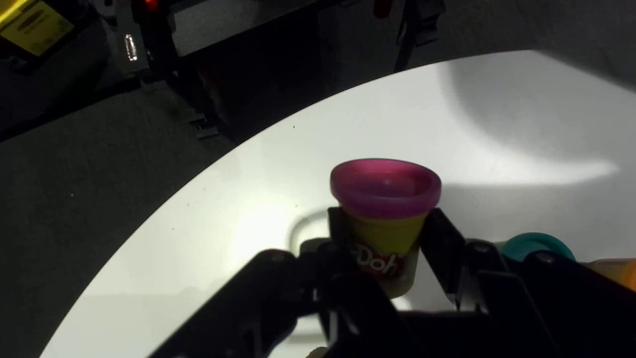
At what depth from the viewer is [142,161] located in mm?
1123

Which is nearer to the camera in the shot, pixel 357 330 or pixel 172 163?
pixel 357 330

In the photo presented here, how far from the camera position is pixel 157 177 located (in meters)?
1.113

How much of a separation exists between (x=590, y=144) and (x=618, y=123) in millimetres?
29

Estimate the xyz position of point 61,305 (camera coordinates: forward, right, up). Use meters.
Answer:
(1.089, -0.768, -0.369)

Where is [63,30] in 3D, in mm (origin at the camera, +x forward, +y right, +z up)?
(284, -198, 117)

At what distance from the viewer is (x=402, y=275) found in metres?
0.164

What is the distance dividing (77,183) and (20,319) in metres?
0.432

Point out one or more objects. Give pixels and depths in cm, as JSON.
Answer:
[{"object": "pink-lidded yellow tub", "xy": [385, 249], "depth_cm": 15.6}]

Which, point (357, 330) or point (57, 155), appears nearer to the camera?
point (357, 330)

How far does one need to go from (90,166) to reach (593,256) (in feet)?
4.135

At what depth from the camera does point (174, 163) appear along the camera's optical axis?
111.4 centimetres

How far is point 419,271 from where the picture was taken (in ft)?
0.980

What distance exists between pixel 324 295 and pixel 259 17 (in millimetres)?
235

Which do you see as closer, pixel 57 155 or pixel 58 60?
pixel 58 60

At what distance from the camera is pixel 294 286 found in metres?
0.115

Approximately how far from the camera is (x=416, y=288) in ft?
0.973

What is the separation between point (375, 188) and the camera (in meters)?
0.184
